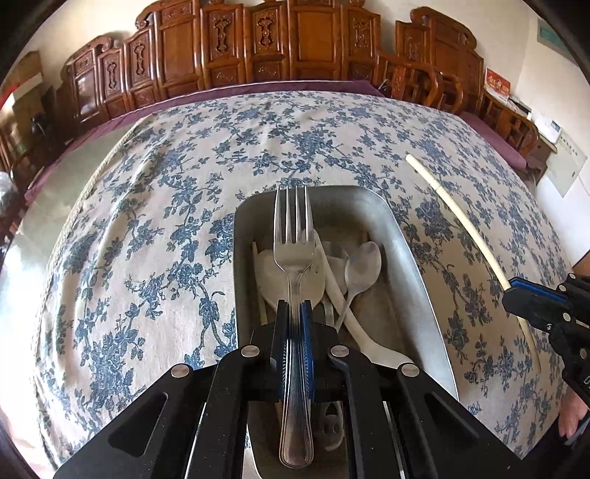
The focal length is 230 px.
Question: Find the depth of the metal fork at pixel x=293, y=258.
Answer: 14.7cm

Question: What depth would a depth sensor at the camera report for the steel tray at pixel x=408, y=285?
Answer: 15.0cm

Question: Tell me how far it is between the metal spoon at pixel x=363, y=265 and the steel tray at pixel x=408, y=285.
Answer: 4.2cm

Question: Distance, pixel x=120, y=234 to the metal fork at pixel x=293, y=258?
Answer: 23.0cm

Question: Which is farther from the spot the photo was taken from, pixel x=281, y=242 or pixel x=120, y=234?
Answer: Pixel x=120, y=234

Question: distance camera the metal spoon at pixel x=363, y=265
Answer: 17.9cm

